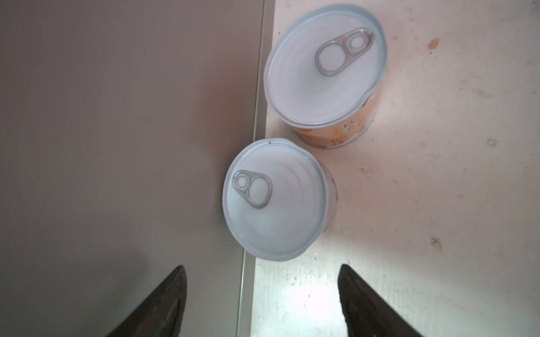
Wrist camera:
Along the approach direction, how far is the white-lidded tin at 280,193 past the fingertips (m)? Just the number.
0.042
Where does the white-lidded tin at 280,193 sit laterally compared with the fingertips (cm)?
right: 1.5
